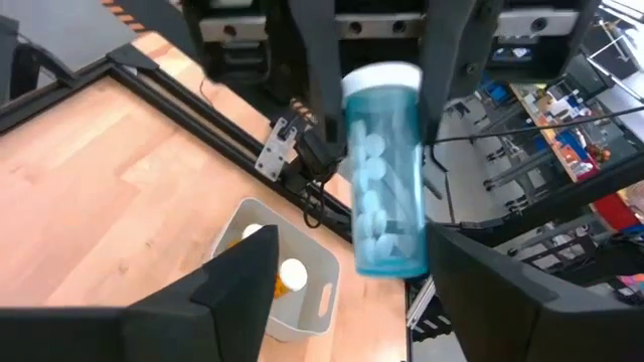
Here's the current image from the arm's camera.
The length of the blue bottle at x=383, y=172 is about 2.7 inches.
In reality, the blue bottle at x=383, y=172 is 0.9 inches wide.
